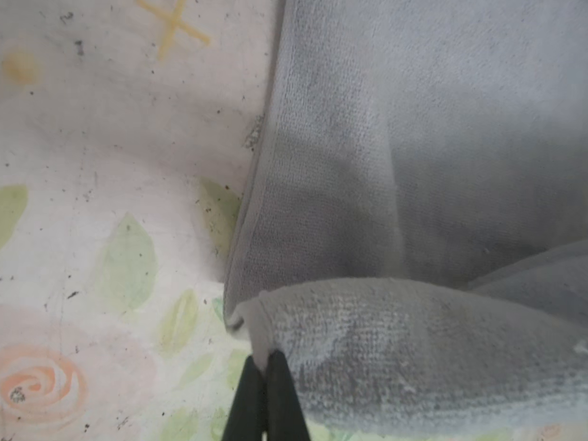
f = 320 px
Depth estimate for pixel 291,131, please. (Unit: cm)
16.3
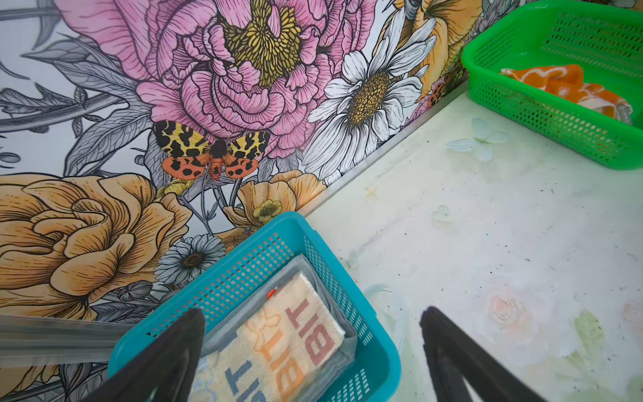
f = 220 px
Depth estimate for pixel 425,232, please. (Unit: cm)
41.3
